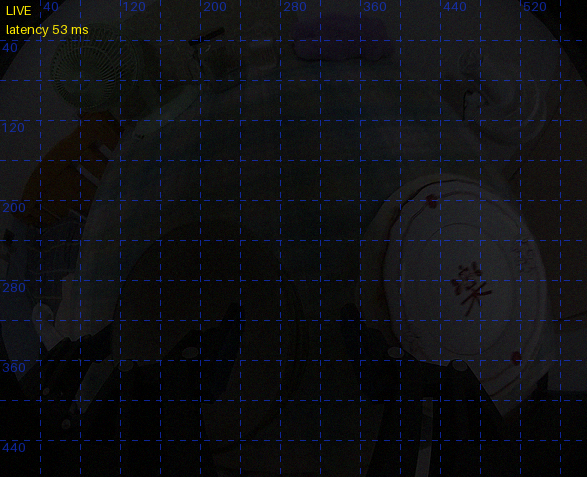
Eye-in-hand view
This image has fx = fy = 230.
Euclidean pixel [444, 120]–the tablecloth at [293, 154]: 25 cm
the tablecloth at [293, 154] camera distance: 26 cm
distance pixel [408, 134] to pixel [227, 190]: 25 cm
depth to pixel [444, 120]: 25 cm
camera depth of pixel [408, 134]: 24 cm
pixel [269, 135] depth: 28 cm
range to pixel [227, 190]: 25 cm
